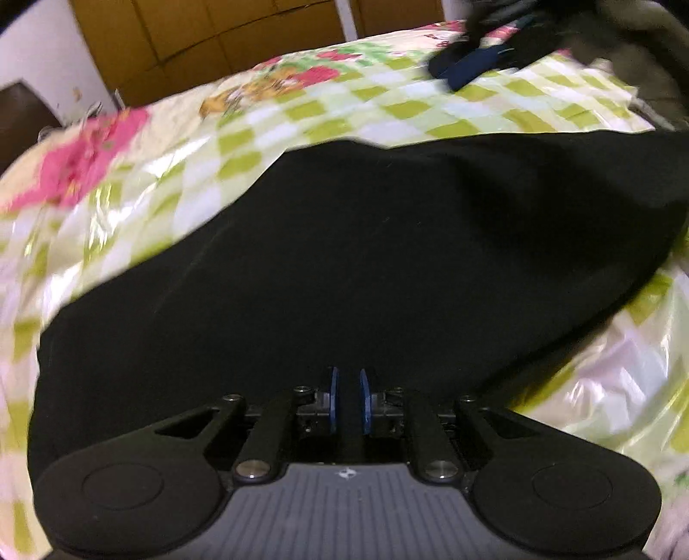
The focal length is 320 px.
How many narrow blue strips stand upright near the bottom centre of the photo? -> There are two narrow blue strips.
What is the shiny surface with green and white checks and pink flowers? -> It is a glossy, plastic-looking cover spread out under the other things.
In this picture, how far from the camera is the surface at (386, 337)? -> 160 mm
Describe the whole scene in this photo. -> A large piece of black fabric is spread over a shiny cover with green and white checks and colourful flower patterns. A dark gripper is at the bottom edge, and a blurry dark mechanical part reaches in from the top right. Brown panels and a pale wall are in the background.
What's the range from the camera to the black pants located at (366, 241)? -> 208 mm
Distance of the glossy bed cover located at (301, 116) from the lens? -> 407 mm
